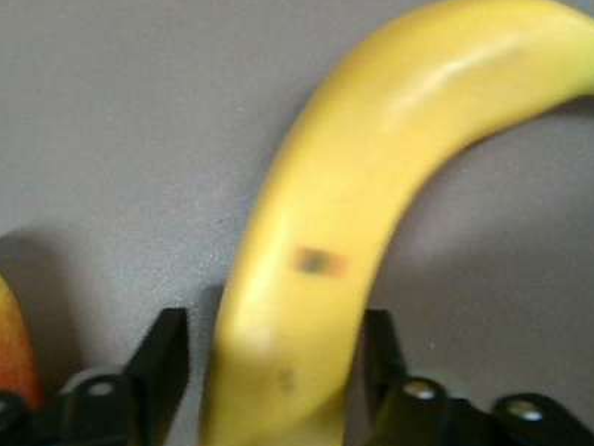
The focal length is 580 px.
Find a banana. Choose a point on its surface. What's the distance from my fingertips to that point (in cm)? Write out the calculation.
Where the fingertips would meet: at (273, 359), depth ≈ 16.4 cm
Banana: at (461, 68), depth ≈ 13.9 cm
Ahead = object depth − fingertip depth = 13.9 − 16.4 = -2.5 cm
Right of the fingertips ≈ 4.7 cm
Down from the fingertips ≈ -8.0 cm
Straight-line distance = √(ahead² + right² + down²) = √((-2.5)² + 4.7² + (-8.0)²) = 9.6 cm
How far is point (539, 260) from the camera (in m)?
0.163
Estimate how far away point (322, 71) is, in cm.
17.7
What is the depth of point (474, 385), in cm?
16.3
